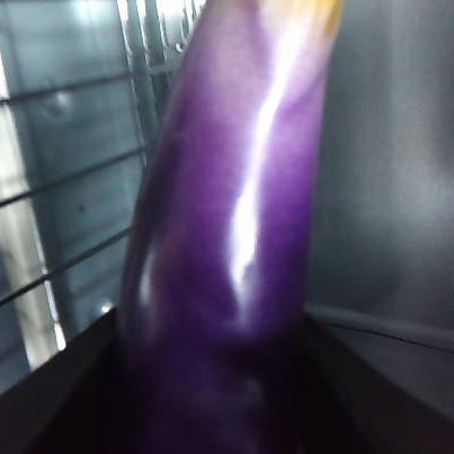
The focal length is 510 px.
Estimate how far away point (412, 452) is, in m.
0.066
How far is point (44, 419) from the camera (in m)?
0.075
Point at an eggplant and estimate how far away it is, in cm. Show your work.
Position in the image: (214, 290)
Edge pixels: (140, 193), (311, 208)
Size in pixels = √((311 - 140)² + (208 - 193)²) = 172 px
Real size ≈ 3.1 cm
Distance from the camera = focal length · real size / size in pixels = 510 · 3.1 / 172 = 9.2 cm
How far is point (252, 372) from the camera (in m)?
0.085
